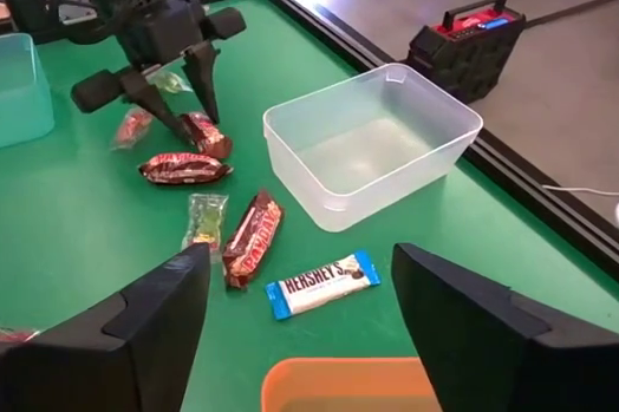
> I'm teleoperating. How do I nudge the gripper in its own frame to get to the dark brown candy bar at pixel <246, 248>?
left: 34 millimetres, down: 93 millimetres, forward: 186 millimetres
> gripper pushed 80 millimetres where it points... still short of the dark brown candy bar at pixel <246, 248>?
yes
